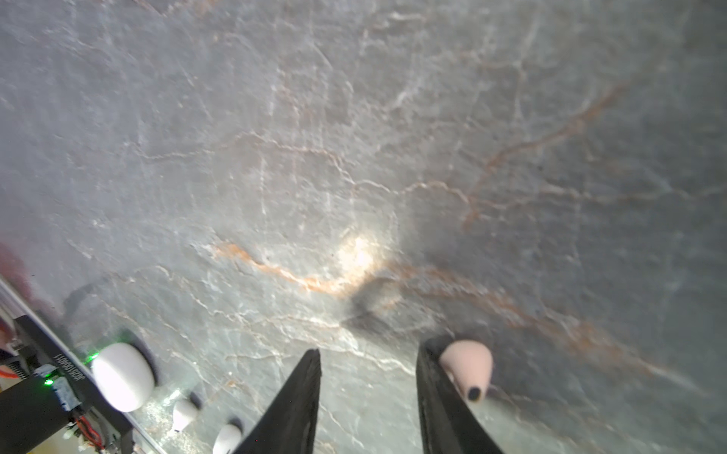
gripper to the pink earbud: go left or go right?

Right.

